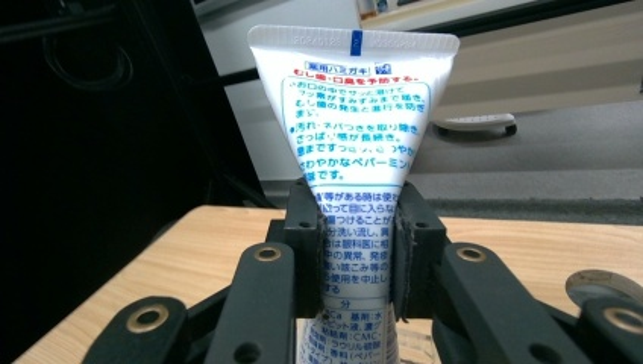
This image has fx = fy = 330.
### Estimate the distance from the camera to the surface at (454, 172). Answer in mm. Leave out the unit.
1520

### please estimate depth for the white toothpaste tube at (354, 114)
Answer in mm. Leave out the unit.
92

### Identify the one closer to the camera: the surface at (69, 243) or the surface at (414, 301).
surface at (414, 301)

### Relative to the surface at (560, 14), how far back does the surface at (99, 158) sit (mm)? Leave out the unit.
437

### Between the surface at (106, 200) and the surface at (472, 185), which is nearer the lens?
surface at (106, 200)

### What is the true 3D distance from the white toothpaste tube at (354, 114) to the surface at (454, 172) (mm)? Leave out the unit.
1553

